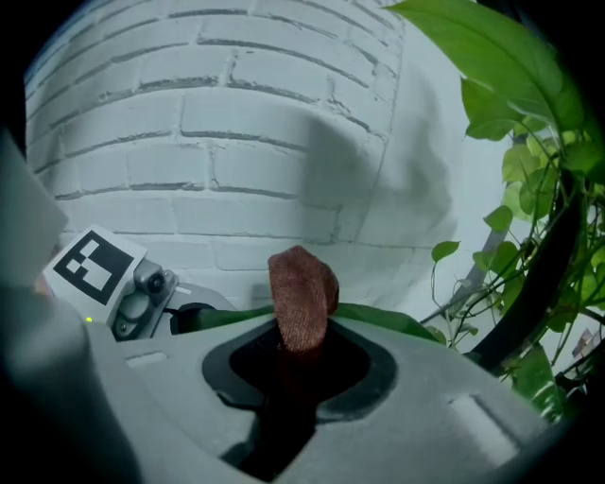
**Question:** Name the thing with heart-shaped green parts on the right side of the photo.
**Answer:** It is a leafy trailing houseplant.

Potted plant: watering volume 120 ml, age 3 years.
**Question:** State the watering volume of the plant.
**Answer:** The plant's watering volume is 120 ml.

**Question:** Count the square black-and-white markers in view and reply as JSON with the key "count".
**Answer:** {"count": 1}

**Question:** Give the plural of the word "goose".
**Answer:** The plural of "goose" is "geese".

**Question:** The point at (195, 202) — depth? No need to be exact. Use a full sentence.
**Answer:** Along the camera's viewing axis, the point at (195, 202) is 15 centimetres out.

**Question:** Nearer to camera: the rust-brown cloth at (302, 288), or the point at (408, 138)? Use a full sentence.
**Answer:** Between the rust-brown cloth at (302, 288) and the point at (408, 138), the lens is nearest to the rust-brown cloth at (302, 288).

**Question:** How far is it from the point at (184, 277) over to the rust-brown cloth at (302, 288)? No need to be exact. Use a full sentence.
**Answer:** Measured point to point, the point at (184, 277) and the rust-brown cloth at (302, 288) are 23 centimetres apart.

**Question:** Tell me how far into the scene the point at (329, 213) sits, measured from the camera. No need to be exact. Use a full sentence.
**Answer:** In camera coordinates, the point at (329, 213) has a depth of 22 centimetres.

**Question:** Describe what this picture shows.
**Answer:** A wide-angle view over a pale gripper shows a reddish-brown piece of fabric in front of a white brick wall, with a black-and-white square marker on the left and a leafy plant on the right.

